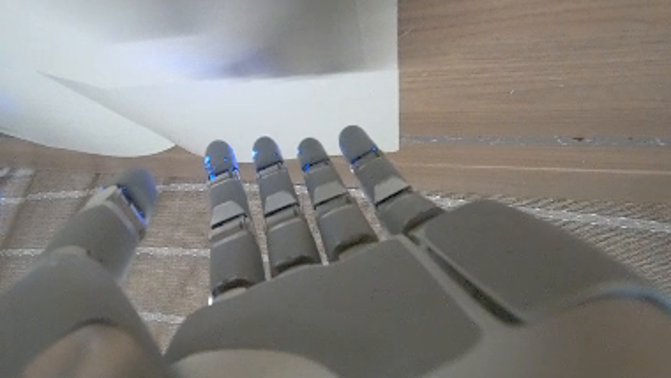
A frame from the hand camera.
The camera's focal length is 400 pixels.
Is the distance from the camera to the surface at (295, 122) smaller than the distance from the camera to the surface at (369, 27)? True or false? false
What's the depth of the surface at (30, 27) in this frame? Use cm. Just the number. 17.6
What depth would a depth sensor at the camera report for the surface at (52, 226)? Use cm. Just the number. 72.6
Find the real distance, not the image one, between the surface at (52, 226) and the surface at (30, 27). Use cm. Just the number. 70.9
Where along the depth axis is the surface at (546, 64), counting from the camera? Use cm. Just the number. 20.0
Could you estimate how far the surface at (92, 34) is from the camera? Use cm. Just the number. 18.2
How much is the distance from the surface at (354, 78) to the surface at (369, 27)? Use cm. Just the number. 5.3
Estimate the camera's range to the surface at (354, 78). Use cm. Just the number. 22.3
